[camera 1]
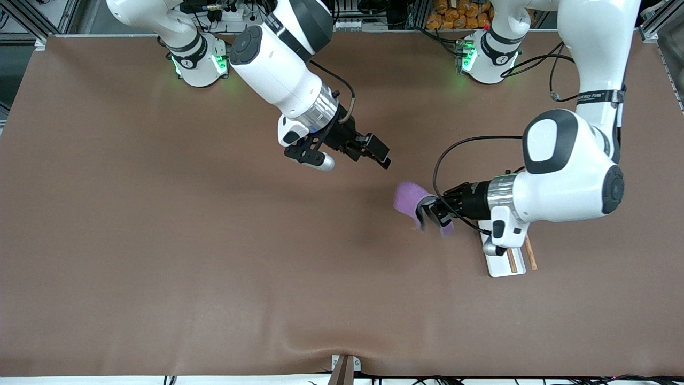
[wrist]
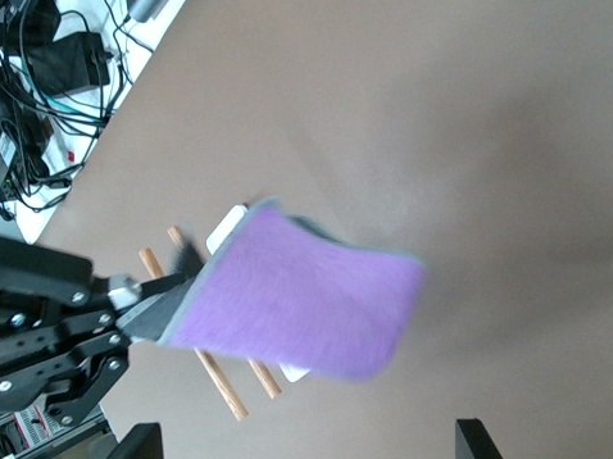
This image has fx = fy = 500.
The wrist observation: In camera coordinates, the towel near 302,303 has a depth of 10.3 inches.
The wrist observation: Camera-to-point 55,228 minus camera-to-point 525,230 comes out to 24.3 inches.
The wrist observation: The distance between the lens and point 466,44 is 17.0 inches.
